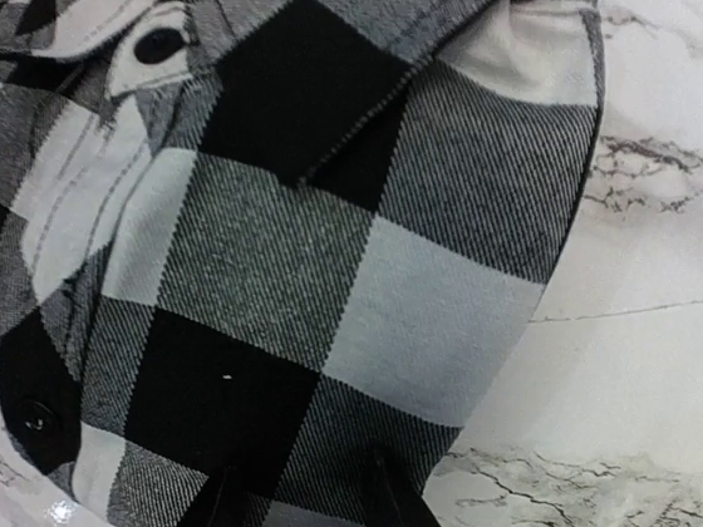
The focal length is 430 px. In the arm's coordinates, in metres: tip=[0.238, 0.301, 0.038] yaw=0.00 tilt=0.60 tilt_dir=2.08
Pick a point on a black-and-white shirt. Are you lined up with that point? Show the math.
Black-and-white shirt: at (234, 218)
Where the gripper would land, going straight down: (297, 485)
Gap right in the picture ≈ -0.008 m
Gap up in the picture ≈ 0.061 m
Picture right, in the arm's axes = (cos(yaw), sin(yaw)) = (cos(0.00), sin(0.00)) = (1.000, 0.000)
Picture up, in the arm's axes = (-sin(yaw), cos(yaw)) = (0.000, 1.000)
Move = gap right * picture right + gap up * picture up = -0.008 * (1.000, 0.000) + 0.061 * (0.000, 1.000) = (-0.008, 0.061) m
Goal = tip + move = (0.238, 0.301) + (-0.008, 0.061) = (0.230, 0.362) m
Distance to move = sqrt((-0.008)^2 + 0.061^2) = 0.062 m
Lined up (within 0.02 m)? 0.062 >= 0.02, so no
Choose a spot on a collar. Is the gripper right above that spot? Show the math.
Collar: at (311, 49)
Where the gripper would land, going straight down: (297, 485)
Gap right in the picture ≈ 0.011 m
Gap up in the picture ≈ 0.093 m
Picture right, in the arm's axes = (cos(yaw), sin(yaw)) = (cos(0.00), sin(0.00)) = (1.000, 0.000)
Picture up, in the arm's axes = (-sin(yaw), cos(yaw)) = (0.000, 1.000)
Move = gap right * picture right + gap up * picture up = 0.011 * (1.000, 0.000) + 0.093 * (0.000, 1.000) = (0.011, 0.093) m
Goal = tip + move = (0.238, 0.301) + (0.011, 0.093) = (0.249, 0.394) m
Distance to move = sqrt(0.011^2 + 0.093^2) = 0.094 m
Lined up (within 0.02 m)? 0.094 >= 0.02, so no
